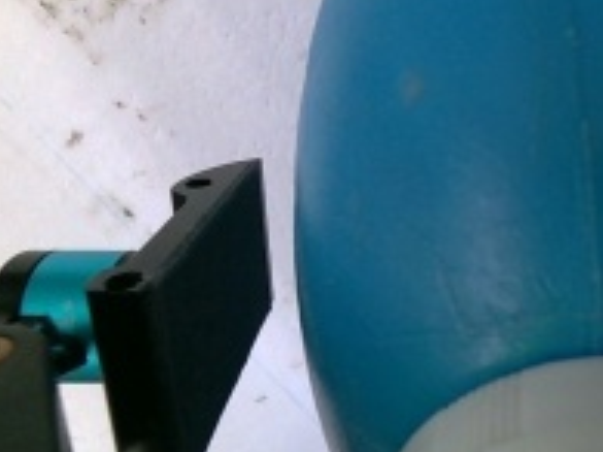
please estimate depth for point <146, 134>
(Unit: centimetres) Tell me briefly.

The z-distance from the camera to point <146, 134> is 25.6 centimetres.

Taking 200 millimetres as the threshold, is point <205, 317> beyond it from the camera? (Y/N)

N

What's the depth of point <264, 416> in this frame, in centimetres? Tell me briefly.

Point <264, 416> has a depth from the camera of 29.9 centimetres.

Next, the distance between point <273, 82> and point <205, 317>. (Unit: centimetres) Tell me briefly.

The direct distance between point <273, 82> and point <205, 317> works out to 15.4 centimetres.

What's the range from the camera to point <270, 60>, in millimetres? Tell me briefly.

The distance from the camera to point <270, 60> is 230 millimetres.

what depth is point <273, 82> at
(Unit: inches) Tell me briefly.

Measured from the camera, point <273, 82> is 9.2 inches away.

